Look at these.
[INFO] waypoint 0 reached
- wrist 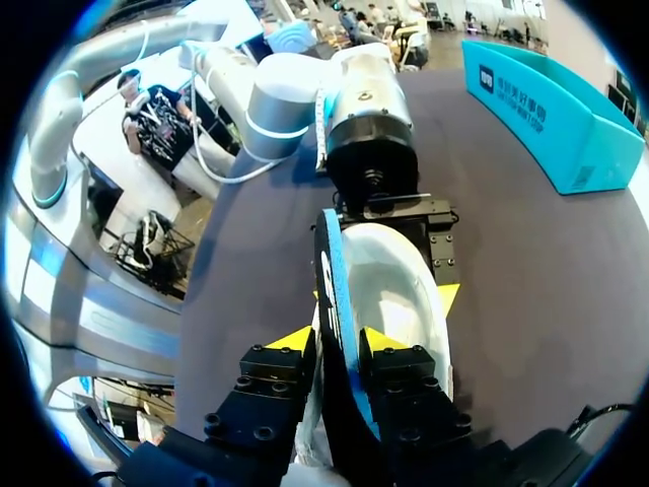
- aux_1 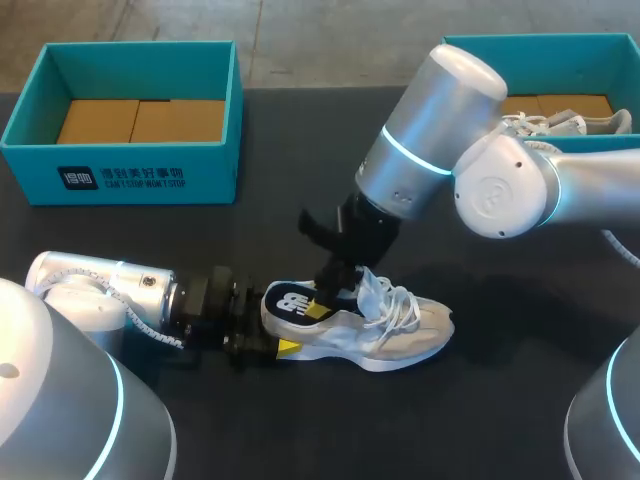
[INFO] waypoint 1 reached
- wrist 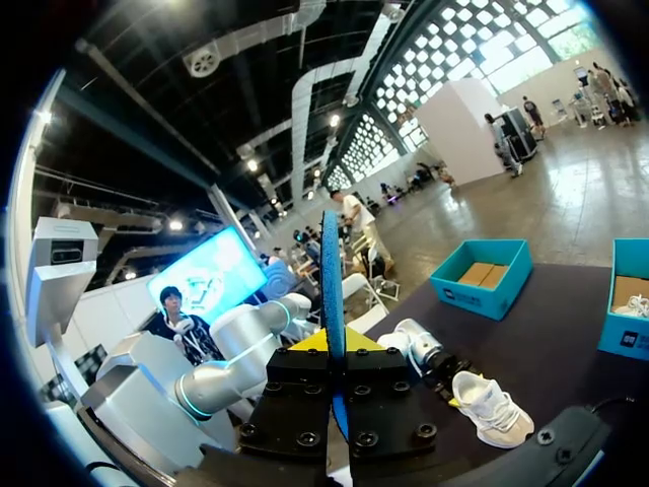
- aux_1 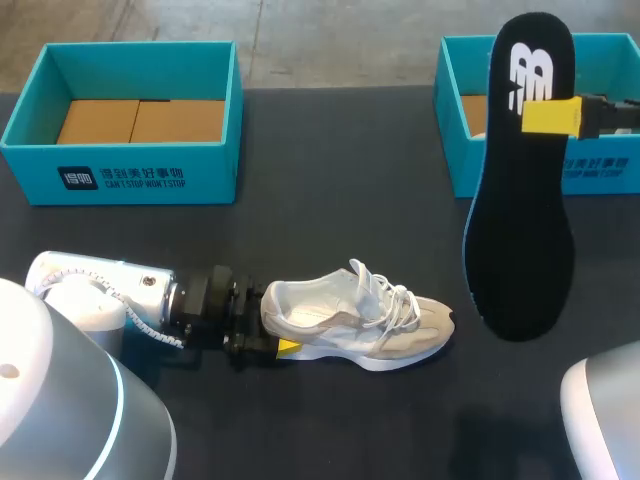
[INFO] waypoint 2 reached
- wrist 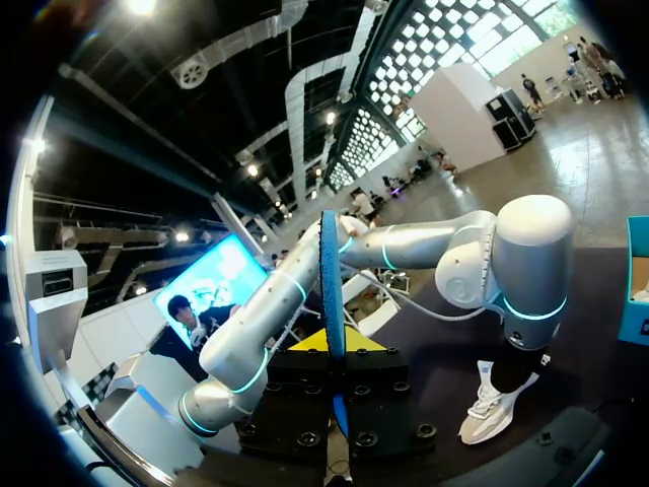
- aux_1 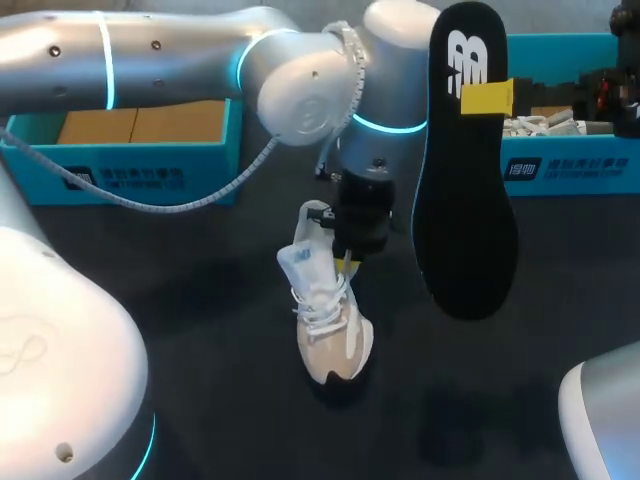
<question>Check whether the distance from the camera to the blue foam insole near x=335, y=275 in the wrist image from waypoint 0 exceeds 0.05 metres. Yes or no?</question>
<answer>yes</answer>
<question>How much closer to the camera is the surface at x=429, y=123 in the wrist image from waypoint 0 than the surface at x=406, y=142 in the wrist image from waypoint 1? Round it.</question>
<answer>6.37 metres</answer>
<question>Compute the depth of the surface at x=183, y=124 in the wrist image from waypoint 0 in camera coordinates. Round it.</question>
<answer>1.02 metres</answer>
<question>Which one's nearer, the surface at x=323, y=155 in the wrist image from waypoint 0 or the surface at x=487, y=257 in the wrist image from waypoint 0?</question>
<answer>the surface at x=487, y=257 in the wrist image from waypoint 0</answer>
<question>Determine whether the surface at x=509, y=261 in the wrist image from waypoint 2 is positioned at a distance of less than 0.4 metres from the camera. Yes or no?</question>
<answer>yes</answer>
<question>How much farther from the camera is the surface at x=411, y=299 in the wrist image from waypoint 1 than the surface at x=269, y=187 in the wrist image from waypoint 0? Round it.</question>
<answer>0.71 metres</answer>
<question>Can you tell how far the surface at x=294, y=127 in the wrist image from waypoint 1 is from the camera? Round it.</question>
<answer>5.52 metres</answer>
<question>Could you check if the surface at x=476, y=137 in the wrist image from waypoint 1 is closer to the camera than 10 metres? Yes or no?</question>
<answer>yes</answer>
